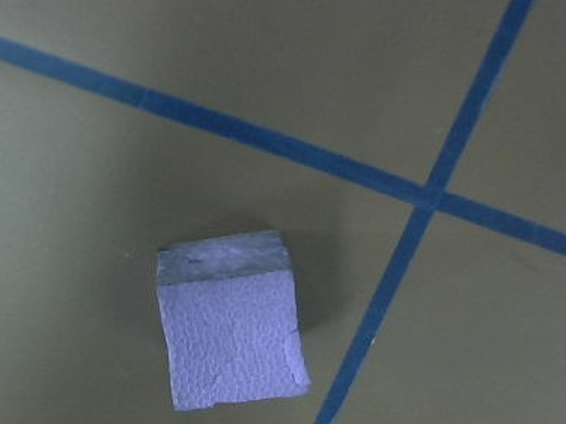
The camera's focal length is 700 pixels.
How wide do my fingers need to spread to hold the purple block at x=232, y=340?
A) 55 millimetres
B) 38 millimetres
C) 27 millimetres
A
